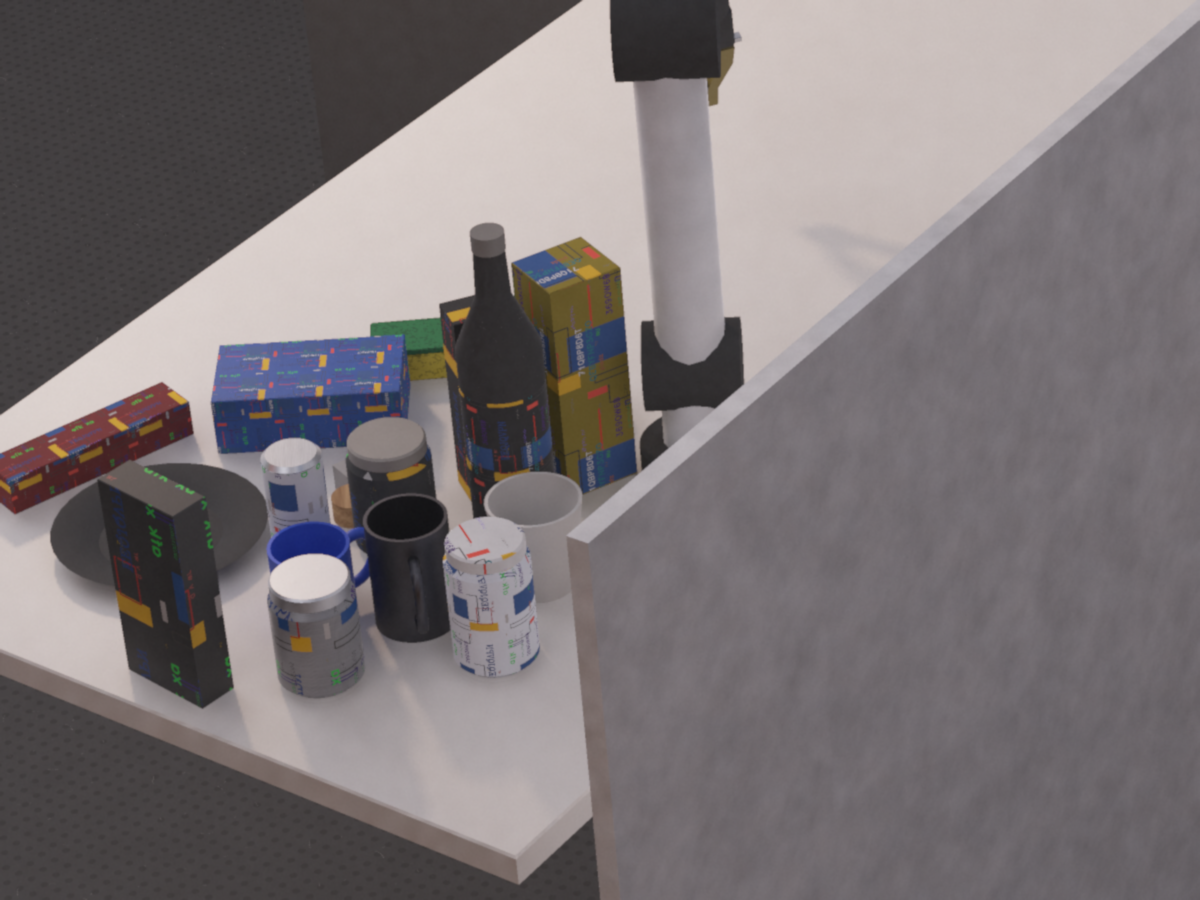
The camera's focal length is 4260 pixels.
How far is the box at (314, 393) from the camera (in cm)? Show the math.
True span ≈ 18.1 cm
Edge pixels: (211, 400), (409, 388)
Apparent span = √((409 - 211)² + (400 - 388)²) = 198 px
Distance = focal length · true span / apparent span = 4260 · 18.1 / 198 = 389.4 cm
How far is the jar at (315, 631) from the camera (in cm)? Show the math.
True span ≈ 12.1 cm
Edge pixels: (305, 555), (325, 697)
Apparent span = √((325 - 305)² + (697 - 555)²) = 143 px
Distance = focal length · true span / apparent span = 4260 · 12.1 / 143 = 360.5 cm
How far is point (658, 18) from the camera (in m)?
3.51
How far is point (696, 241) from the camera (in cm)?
365.8
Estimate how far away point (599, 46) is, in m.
4.53
